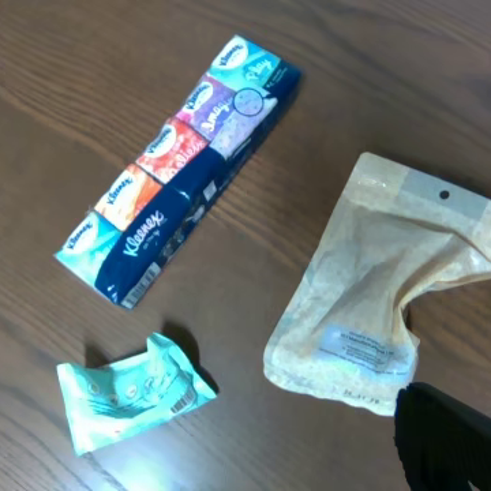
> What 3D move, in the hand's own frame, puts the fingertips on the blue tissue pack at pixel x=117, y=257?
It's 54 millimetres left, 99 millimetres down and 258 millimetres forward.
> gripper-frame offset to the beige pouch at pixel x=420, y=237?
In the gripper's frame, the offset from the fingertips to the beige pouch at pixel x=420, y=237 is 198 millimetres right, 83 millimetres down and 263 millimetres forward.
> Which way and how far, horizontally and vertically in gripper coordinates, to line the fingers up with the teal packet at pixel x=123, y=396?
The in-plane displacement from the gripper axis to the teal packet at pixel x=123, y=396 amounts to 51 millimetres left and 209 millimetres down.
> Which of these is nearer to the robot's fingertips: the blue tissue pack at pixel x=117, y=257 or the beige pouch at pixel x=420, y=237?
The blue tissue pack, it's closer.
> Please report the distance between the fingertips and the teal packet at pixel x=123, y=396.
302 millimetres.
